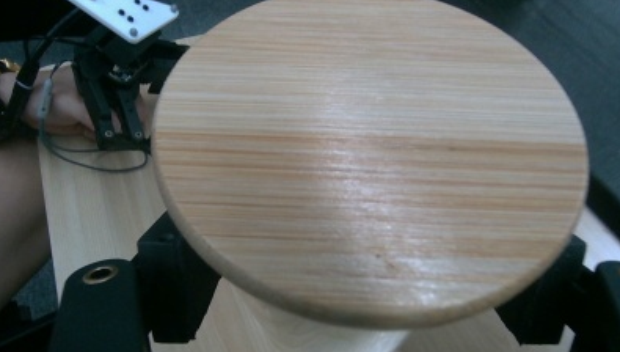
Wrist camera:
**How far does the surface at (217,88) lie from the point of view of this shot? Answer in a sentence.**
The camera sees the surface at (217,88) at a depth of 68 mm.

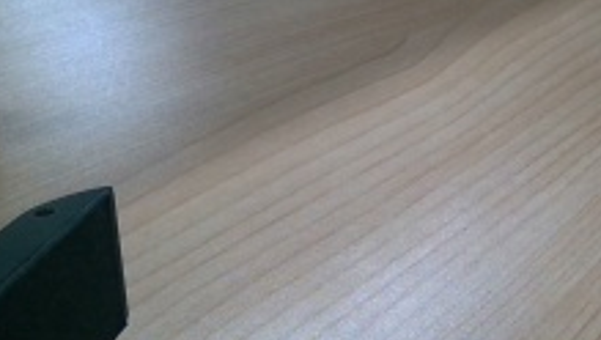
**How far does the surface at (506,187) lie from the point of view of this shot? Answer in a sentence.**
The camera sees the surface at (506,187) at a depth of 178 mm.

